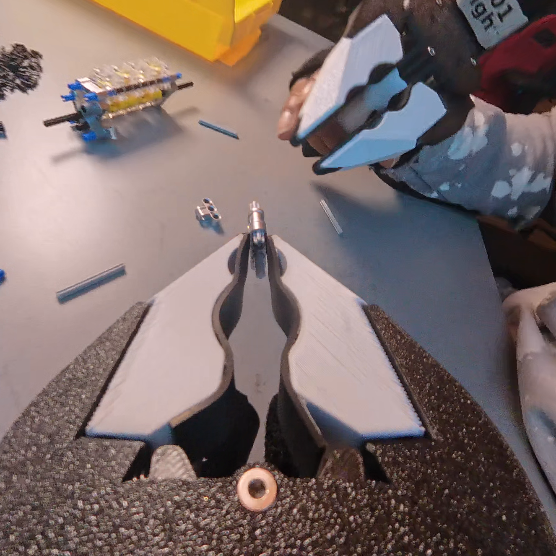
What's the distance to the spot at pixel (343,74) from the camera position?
165 millimetres

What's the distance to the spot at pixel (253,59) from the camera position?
449 millimetres

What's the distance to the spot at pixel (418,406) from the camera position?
71 millimetres

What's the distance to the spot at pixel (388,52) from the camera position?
187 millimetres

